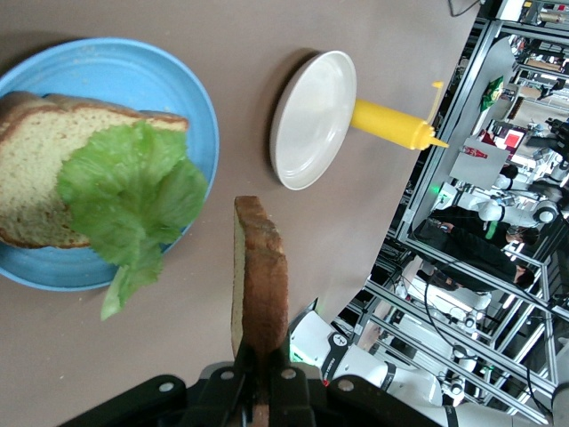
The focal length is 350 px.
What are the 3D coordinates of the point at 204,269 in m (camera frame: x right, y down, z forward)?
(-0.113, 0.071, 0.473)

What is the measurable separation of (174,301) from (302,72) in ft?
1.10

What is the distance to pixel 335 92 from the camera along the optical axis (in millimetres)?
533

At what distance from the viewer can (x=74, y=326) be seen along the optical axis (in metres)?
0.33

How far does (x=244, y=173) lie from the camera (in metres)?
0.45

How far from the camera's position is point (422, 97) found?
1.05 meters

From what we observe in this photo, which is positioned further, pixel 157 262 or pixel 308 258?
pixel 308 258

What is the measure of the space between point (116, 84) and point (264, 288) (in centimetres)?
21.3

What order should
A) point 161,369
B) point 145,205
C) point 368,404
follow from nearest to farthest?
1. point 368,404
2. point 145,205
3. point 161,369

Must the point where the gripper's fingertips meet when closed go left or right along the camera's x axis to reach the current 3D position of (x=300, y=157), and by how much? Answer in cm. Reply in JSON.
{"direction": "right", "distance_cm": 3.0}

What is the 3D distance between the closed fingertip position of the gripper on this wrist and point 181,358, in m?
0.42

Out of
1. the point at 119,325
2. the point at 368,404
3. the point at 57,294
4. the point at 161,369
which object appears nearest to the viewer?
the point at 368,404

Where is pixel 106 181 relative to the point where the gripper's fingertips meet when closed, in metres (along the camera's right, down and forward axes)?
(-0.120, -0.088, 0.082)

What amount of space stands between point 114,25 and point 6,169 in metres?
0.12

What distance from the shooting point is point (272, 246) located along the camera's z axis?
0.14 m

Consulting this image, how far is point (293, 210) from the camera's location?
62.8 cm

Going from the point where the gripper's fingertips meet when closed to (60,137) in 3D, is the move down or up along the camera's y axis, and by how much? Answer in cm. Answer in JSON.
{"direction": "up", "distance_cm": 11.2}

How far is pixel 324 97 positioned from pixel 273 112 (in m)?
0.11

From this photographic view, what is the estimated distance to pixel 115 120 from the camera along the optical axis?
0.786ft

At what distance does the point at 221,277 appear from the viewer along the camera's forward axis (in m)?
0.52

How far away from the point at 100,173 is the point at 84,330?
0.19 m

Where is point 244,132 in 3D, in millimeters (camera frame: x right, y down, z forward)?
(-52, -103, 417)

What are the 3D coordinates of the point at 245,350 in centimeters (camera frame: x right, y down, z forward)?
(-1.6, 5.3, 13.6)

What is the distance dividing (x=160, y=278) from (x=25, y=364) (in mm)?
143

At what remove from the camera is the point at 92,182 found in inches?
9.39

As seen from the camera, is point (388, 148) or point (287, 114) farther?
point (388, 148)

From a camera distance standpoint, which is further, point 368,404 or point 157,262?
point 157,262
